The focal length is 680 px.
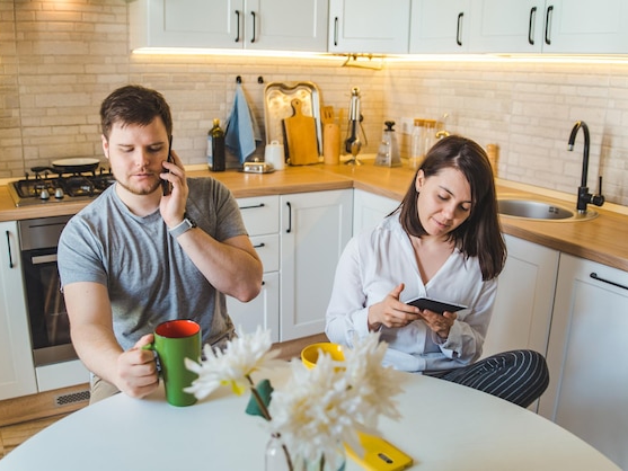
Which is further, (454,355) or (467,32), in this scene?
(467,32)

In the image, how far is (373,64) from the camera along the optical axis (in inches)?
159

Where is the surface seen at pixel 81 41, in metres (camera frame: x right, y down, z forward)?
(-1.09, -0.91, 3.20)

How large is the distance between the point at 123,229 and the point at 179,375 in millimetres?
657

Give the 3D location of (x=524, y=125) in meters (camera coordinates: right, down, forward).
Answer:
(1.00, -0.52, 3.21)

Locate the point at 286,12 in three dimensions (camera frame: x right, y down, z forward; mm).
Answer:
(-133, -1096, 3349)

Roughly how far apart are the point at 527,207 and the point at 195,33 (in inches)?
67.5

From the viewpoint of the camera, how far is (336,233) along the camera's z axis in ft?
11.3

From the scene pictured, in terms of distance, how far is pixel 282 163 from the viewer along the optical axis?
3631 millimetres

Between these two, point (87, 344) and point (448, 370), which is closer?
point (87, 344)

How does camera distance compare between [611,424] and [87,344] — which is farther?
[611,424]

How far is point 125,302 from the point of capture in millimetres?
1820

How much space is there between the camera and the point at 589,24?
2491mm

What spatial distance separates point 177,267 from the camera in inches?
73.5

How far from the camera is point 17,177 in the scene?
10.4 feet

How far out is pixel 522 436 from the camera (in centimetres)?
128

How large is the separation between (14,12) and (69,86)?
1.25 feet

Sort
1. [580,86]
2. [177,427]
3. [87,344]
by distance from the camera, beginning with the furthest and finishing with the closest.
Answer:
[580,86], [87,344], [177,427]

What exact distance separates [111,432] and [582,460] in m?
0.86

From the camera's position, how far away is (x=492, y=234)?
1.93 m

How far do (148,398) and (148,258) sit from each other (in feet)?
1.79

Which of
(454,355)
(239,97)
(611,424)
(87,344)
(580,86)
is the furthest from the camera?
(239,97)

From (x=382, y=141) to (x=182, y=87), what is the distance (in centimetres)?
116
